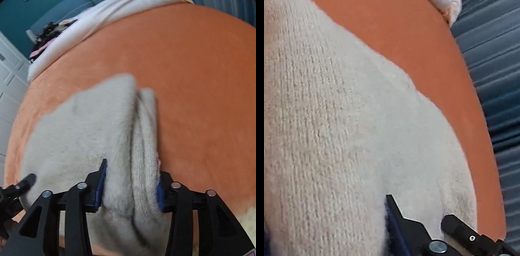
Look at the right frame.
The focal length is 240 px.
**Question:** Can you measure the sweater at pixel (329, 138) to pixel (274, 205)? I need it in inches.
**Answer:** approx 1.7 inches

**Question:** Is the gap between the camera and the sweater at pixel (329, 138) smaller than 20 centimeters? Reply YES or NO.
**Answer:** YES

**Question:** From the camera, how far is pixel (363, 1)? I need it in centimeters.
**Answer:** Roughly 41.1 centimeters.

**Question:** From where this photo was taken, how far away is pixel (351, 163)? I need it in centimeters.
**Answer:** Close to 11.7 centimeters.

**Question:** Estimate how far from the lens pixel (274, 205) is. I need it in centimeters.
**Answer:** Roughly 9.4 centimeters.

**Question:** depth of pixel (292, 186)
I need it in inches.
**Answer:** 3.9 inches or so.

